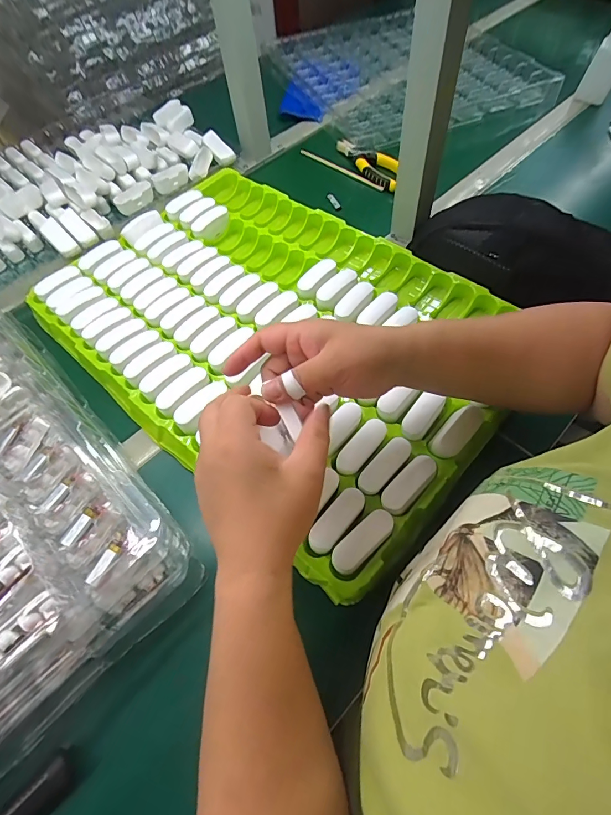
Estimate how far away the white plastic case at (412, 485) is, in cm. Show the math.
Endpoints: (431, 457), (386, 510)
Actual size ≈ 6.4 cm
Size in the image = √((431 − 386)² + (510 − 457)²) = 70 px
Focal length ≈ 410 px
Depth = focal length × actual size ÷ size in the image = 410 × 6.4 ÷ 70 = 37.5 cm
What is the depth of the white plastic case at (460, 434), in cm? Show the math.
Endpoints: (480, 404), (436, 457)
Actual size ≈ 6.9 cm
Size in the image = √((480 − 436)² + (457 − 404)²) = 69 px
Depth = focal length × actual size ÷ size in the image = 410 × 6.9 ÷ 69 = 41.0 cm
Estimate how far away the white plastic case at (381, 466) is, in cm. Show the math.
Endpoints: (407, 440), (362, 492)
Actual size ≈ 6.8 cm
Size in the image = √((407 − 362)² + (492 − 440)²) = 69 px
Depth = focal length × actual size ÷ size in the image = 410 × 6.8 ÷ 69 = 40.4 cm
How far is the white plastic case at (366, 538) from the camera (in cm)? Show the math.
Endpoints: (390, 514), (334, 570)
Actual size ≈ 7.0 cm
Size in the image = √((390 − 334)² + (570 − 514)²) = 79 px
Depth = focal length × actual size ÷ size in the image = 410 × 7.0 ÷ 79 = 36.3 cm
